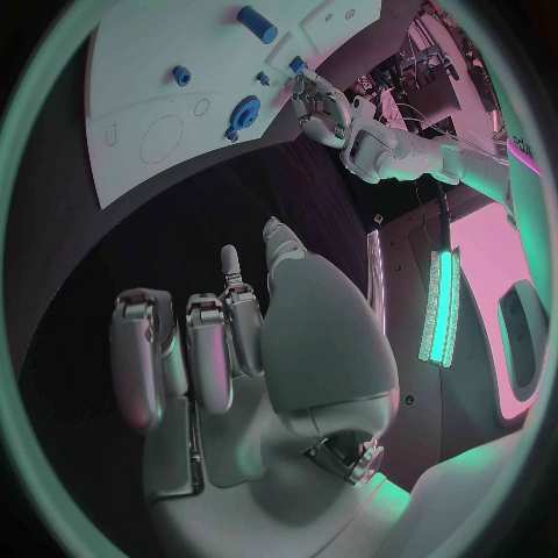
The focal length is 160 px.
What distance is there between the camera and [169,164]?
0.188 metres

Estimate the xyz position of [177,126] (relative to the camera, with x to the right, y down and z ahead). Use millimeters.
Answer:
(-126, -158, 142)

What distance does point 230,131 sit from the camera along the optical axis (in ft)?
0.774

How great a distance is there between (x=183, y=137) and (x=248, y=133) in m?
0.193

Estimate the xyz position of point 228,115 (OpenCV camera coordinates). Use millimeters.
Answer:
(-77, -218, 201)

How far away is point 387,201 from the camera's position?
2.382 meters

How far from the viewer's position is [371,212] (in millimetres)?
2637

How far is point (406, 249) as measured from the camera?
6.601 ft

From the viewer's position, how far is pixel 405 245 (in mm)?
2065

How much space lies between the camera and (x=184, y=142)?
177mm

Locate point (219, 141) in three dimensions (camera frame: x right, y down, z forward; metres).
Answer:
(-0.106, -0.211, 0.245)

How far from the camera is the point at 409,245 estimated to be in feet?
6.516

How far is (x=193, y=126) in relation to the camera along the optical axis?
165mm
